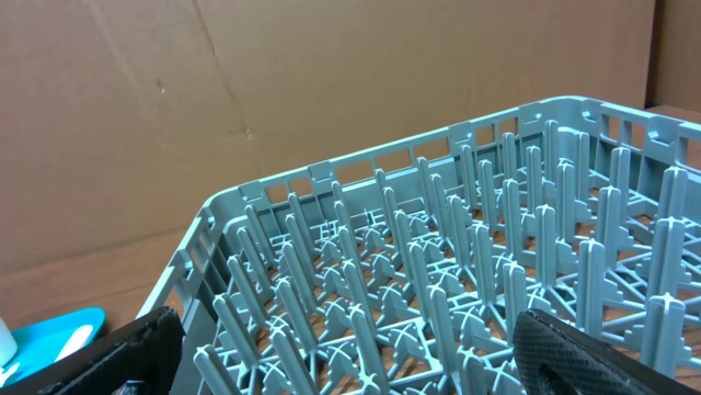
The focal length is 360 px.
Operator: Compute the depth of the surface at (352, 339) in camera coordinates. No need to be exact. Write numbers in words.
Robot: twenty-nine centimetres
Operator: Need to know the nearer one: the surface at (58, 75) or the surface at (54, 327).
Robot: the surface at (54, 327)
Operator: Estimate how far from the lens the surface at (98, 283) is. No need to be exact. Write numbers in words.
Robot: fifty-five centimetres
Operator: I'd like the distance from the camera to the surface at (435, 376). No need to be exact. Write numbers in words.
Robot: twenty-five centimetres
